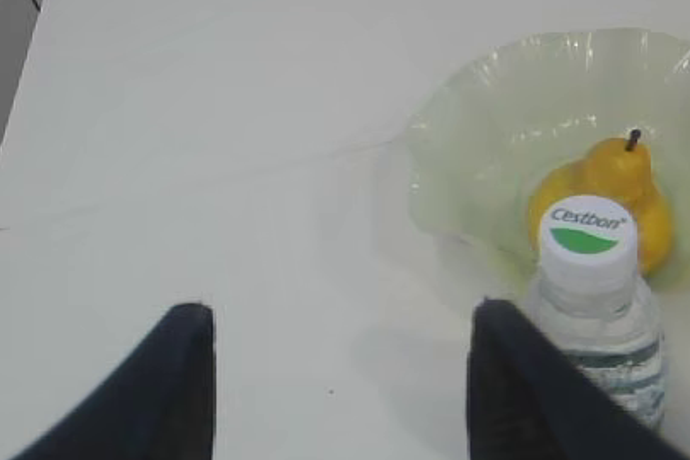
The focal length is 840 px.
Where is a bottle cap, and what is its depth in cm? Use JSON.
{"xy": [586, 232], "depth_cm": 28.4}
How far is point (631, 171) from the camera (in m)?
0.425
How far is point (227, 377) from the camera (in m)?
0.486
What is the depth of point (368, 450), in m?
0.435
